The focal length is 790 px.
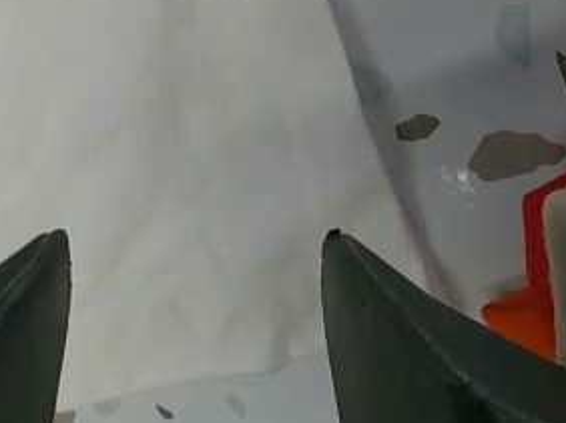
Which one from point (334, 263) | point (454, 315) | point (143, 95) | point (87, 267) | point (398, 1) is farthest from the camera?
point (87, 267)

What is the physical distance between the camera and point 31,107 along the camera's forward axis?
0.221 m

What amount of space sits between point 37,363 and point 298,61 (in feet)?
0.345

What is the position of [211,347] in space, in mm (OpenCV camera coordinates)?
(-21, 40, 236)

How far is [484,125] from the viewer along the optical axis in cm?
18.7

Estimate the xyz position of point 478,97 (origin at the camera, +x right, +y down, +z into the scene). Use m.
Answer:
(0.044, -0.026, 0.185)

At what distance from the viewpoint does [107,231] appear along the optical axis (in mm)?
230

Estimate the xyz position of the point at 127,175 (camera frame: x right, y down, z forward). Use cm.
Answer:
(-4.4, -1.0, 22.0)

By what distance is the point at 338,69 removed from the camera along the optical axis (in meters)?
0.192

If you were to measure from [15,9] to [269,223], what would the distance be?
0.092m

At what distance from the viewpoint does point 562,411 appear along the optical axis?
72 mm

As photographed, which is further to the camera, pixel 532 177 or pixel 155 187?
pixel 155 187

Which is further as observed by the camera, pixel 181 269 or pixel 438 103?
pixel 181 269

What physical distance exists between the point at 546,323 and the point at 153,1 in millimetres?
122

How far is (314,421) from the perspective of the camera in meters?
0.235

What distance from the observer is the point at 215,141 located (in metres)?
0.209

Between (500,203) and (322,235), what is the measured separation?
0.149ft

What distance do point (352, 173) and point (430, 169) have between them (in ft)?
0.063

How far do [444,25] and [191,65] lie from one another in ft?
0.209

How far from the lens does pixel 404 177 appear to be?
7.79 inches

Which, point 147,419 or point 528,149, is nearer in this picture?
point 528,149

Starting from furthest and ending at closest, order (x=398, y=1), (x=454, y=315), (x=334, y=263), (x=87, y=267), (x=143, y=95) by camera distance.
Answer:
(x=87, y=267), (x=143, y=95), (x=398, y=1), (x=334, y=263), (x=454, y=315)

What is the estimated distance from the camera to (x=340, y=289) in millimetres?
134
